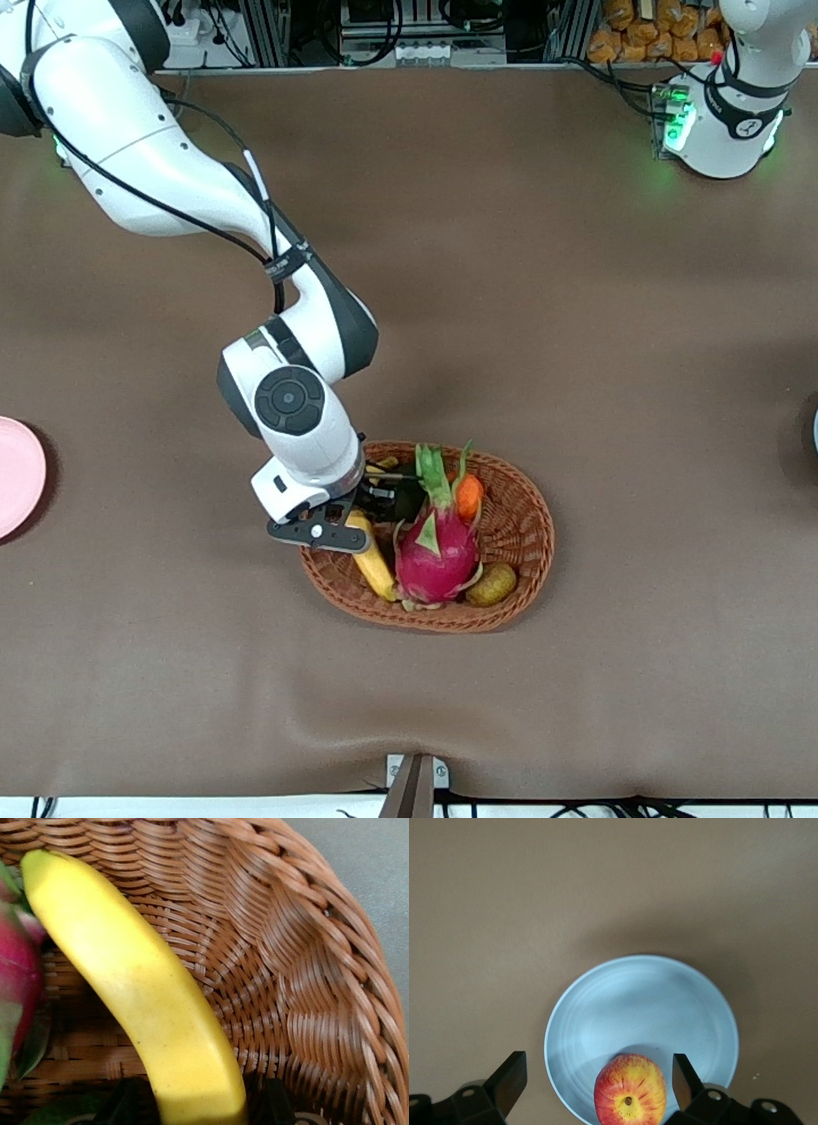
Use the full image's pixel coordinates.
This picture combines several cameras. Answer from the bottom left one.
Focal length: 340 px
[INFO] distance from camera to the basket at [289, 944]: 0.130 meters
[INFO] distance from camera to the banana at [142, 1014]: 0.128 meters
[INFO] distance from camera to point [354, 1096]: 0.111 meters
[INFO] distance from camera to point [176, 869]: 0.145 meters
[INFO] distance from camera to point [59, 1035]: 0.173 meters
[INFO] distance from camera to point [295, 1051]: 0.148 meters
